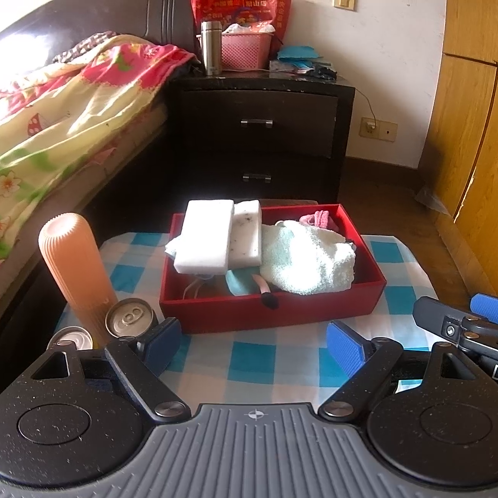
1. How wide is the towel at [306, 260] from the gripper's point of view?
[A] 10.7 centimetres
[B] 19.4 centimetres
[A]
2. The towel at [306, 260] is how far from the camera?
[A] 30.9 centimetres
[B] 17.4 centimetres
[A]
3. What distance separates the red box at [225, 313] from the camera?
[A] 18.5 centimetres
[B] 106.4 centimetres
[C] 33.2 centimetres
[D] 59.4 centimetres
[C]
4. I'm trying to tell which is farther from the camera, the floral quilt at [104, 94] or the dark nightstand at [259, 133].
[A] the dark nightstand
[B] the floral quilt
[A]
